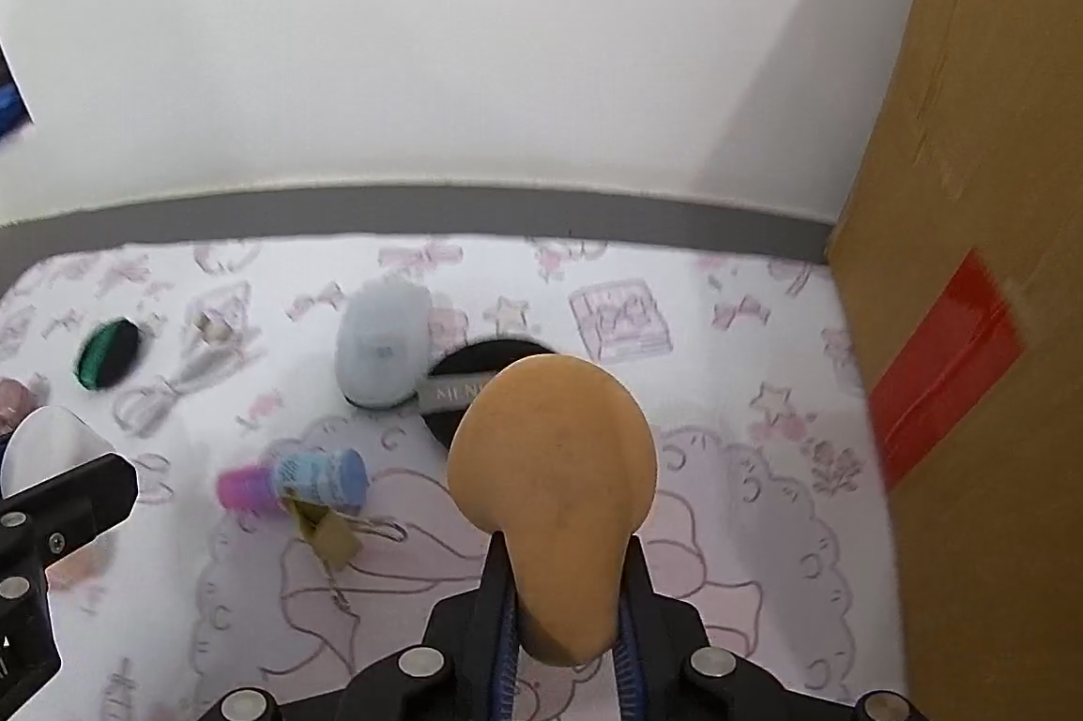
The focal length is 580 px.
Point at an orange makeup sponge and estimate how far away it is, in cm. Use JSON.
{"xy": [556, 469], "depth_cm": 10.9}
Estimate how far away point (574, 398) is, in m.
0.116
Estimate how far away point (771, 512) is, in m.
0.196
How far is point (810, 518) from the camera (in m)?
0.195
